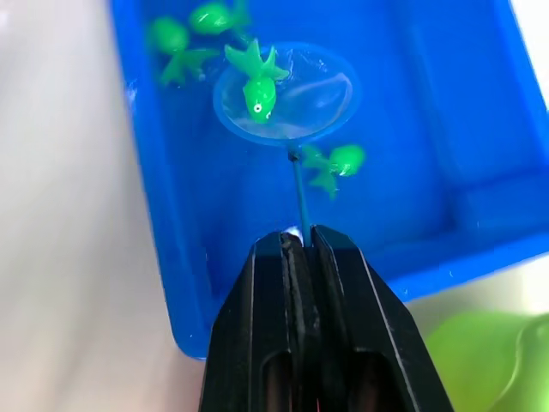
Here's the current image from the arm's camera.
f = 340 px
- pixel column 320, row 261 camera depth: 77 mm.
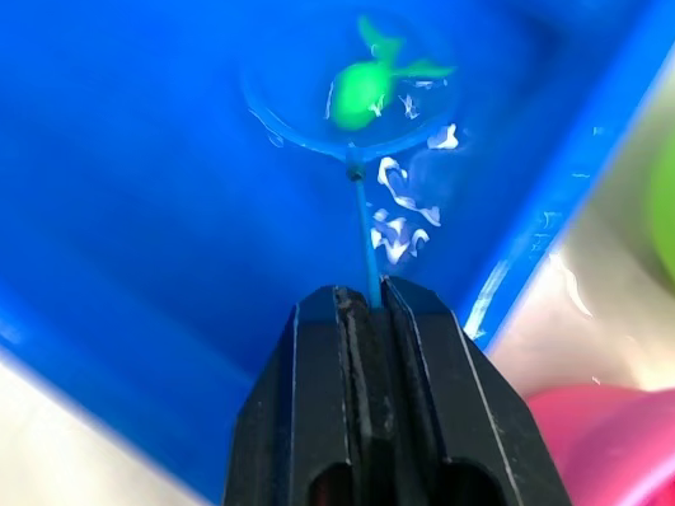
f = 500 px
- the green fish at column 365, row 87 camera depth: 158 mm.
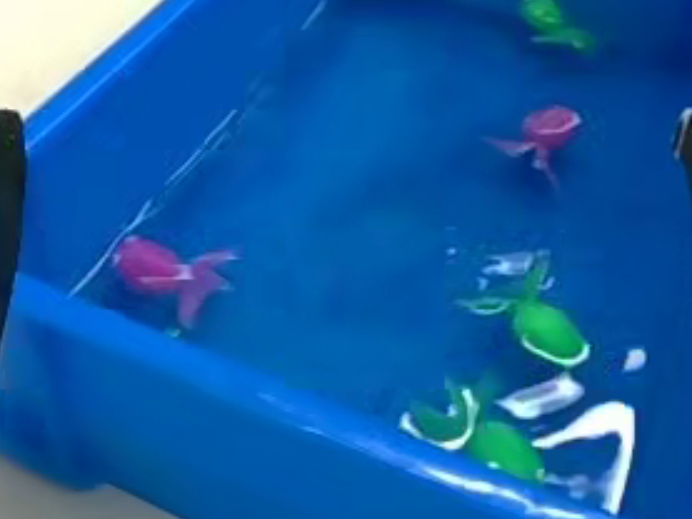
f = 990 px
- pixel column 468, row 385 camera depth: 277 mm.
